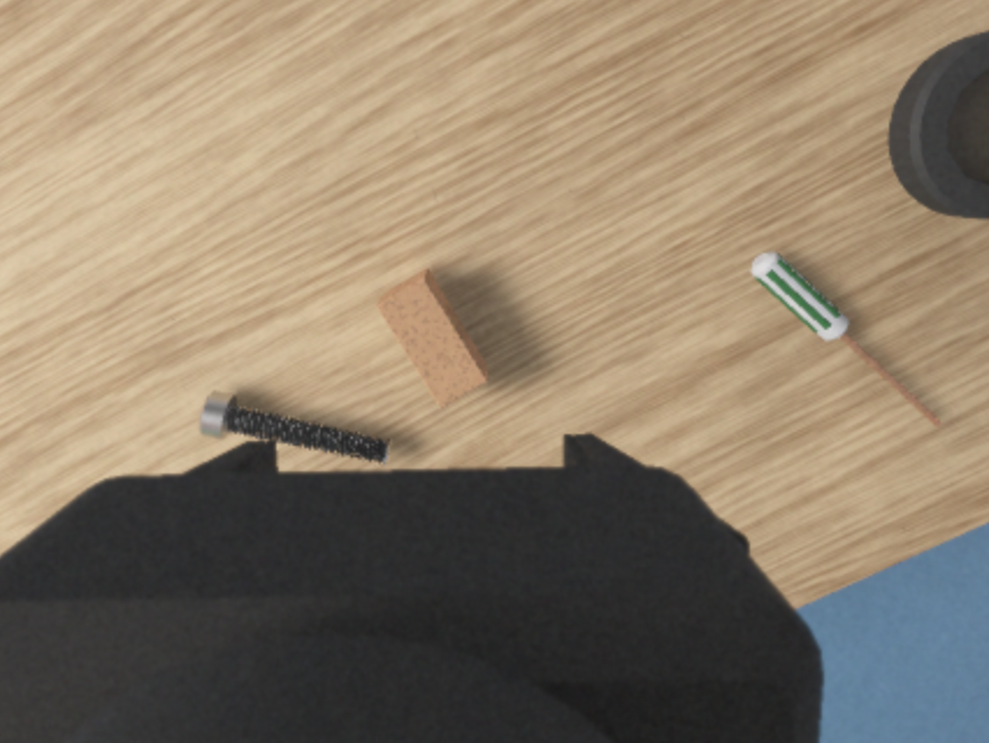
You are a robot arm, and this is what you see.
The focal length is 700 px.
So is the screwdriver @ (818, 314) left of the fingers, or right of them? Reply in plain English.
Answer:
Measured against the claw, the screwdriver @ (818, 314) lies right.
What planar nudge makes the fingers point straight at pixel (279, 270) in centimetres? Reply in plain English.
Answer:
The in-plane displacement between the gripper axis and pixel (279, 270) amounts to 8.6 cm left and 2.3 cm up.
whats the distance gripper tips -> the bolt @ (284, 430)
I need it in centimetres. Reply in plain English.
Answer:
The distance separating the bolt @ (284, 430) from the fingertips is 22.3 cm.
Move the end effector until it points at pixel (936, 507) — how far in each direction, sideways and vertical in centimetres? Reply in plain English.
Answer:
Lining up the fingers on pixel (936, 507) means moving them 28.0 cm right and 11.0 cm down.
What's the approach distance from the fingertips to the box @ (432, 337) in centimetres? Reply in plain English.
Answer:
The along-axis distance from the fingertips to the box @ (432, 337) works out to 17.7 cm.
